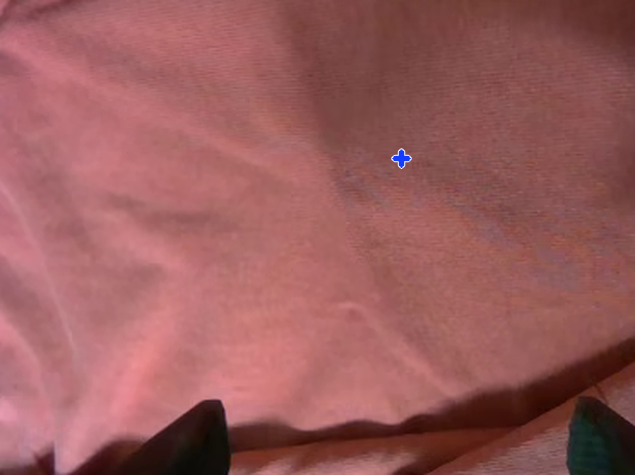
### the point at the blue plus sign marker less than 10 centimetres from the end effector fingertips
Yes

